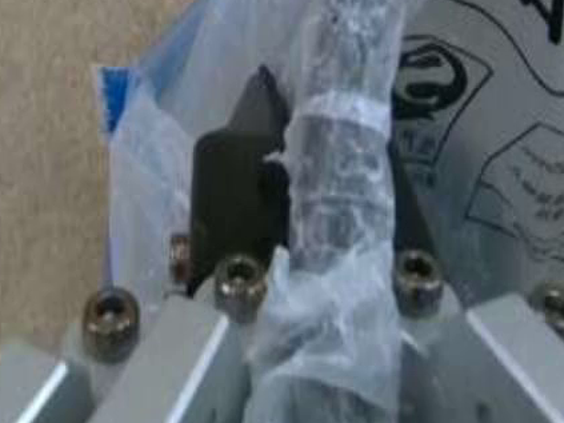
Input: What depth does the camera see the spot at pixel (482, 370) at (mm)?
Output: 91mm.
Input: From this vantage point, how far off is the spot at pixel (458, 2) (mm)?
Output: 209mm.
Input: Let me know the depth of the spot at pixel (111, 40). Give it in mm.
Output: 393mm.
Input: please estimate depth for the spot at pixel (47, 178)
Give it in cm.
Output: 36.9cm.
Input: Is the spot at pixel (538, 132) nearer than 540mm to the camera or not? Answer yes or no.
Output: Yes.
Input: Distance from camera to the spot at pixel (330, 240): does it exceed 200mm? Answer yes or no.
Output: No.
